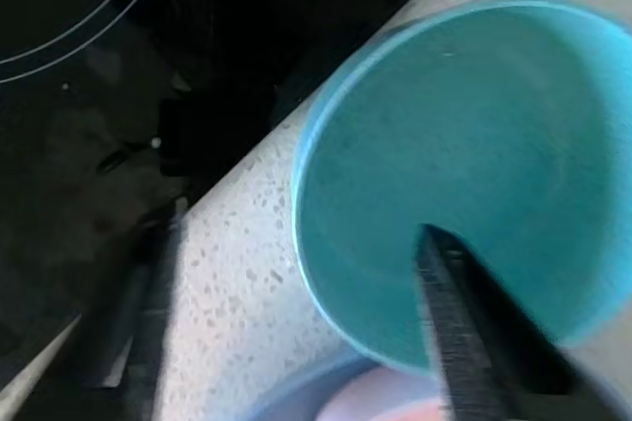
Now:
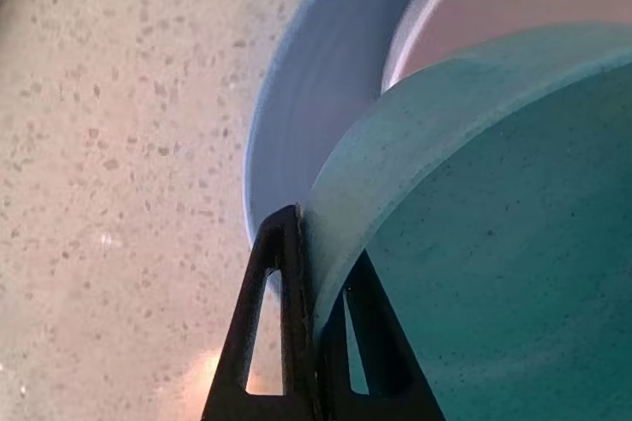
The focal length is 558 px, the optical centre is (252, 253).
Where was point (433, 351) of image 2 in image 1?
out of view
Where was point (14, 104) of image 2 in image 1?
hidden
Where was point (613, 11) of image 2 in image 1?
hidden
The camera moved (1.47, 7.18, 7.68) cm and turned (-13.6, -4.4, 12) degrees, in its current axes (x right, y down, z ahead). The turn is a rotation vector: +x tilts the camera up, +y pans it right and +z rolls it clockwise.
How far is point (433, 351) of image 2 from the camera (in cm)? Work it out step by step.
Match in image 1: out of view, so can't triangulate
Depth by eye ≈ 17.4 cm
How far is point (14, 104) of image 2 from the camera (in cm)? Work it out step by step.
Match in image 1: hidden, so can't triangulate
Depth by eye ≈ 18.4 cm
